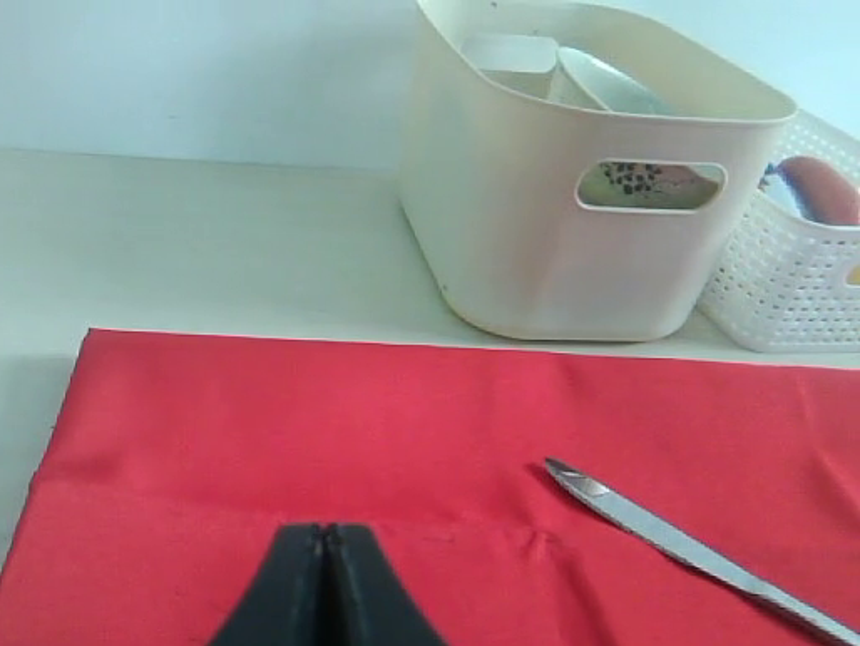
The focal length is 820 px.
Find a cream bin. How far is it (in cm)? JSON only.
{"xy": [544, 220], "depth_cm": 44.0}
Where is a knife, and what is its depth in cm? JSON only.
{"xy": [701, 554], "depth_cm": 34.9}
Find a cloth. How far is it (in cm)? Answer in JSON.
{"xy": [290, 437], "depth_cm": 38.1}
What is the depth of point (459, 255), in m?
0.490
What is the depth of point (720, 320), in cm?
53.1
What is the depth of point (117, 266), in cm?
52.0
